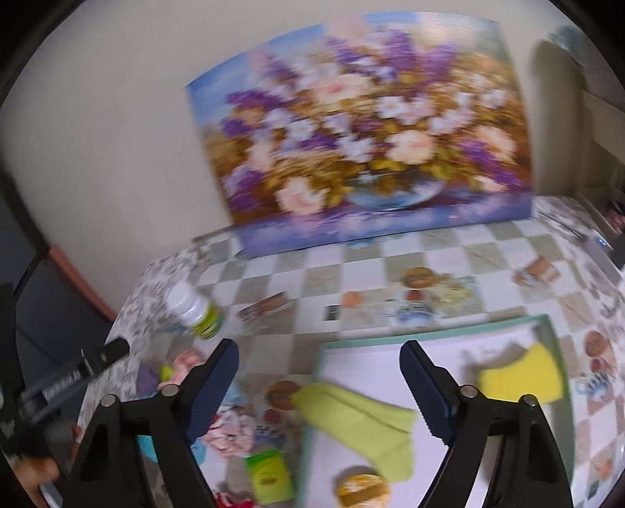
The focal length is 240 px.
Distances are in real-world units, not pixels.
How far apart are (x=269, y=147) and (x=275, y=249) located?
0.198 meters

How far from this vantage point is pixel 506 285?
26.2 cm

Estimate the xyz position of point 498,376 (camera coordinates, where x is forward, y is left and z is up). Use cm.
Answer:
(17.5, -18.4, -10.3)

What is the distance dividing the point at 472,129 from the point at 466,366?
1.152ft

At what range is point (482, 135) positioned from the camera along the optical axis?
0.889 feet

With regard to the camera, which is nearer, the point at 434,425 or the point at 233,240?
the point at 434,425

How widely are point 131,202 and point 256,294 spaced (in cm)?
55.1

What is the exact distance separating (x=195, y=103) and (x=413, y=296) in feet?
1.672

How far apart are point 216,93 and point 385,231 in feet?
1.320

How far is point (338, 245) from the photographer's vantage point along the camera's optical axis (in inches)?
16.88

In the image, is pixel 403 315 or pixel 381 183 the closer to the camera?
pixel 403 315

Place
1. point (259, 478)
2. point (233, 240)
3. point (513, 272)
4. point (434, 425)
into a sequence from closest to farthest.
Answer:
1. point (434, 425)
2. point (259, 478)
3. point (513, 272)
4. point (233, 240)

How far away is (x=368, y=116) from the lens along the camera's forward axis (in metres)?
0.305

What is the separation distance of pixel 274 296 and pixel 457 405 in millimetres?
354

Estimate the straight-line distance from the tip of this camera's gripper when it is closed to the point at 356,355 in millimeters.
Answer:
168

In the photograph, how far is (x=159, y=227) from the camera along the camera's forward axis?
0.610 m

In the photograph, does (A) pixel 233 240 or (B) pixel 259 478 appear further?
(A) pixel 233 240

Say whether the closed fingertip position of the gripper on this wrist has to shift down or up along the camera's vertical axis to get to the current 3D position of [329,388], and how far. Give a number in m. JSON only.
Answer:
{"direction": "down", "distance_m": 0.079}

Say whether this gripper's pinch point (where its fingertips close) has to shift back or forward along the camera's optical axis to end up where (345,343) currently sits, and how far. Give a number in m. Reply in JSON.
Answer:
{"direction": "forward", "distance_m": 0.141}

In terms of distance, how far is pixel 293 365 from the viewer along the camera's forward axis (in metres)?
0.301

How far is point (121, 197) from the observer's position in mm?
540

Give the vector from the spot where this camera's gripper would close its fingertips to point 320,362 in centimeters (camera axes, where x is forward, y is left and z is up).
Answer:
(13.9, -0.3, -6.5)

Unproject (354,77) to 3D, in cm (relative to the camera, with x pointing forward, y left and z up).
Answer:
(27.2, -5.8, 30.4)

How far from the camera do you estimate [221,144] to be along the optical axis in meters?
0.367

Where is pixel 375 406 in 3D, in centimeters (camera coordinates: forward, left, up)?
(21.7, -6.1, -13.6)

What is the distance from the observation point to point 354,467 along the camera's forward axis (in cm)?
18.9

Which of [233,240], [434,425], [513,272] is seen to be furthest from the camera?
[233,240]
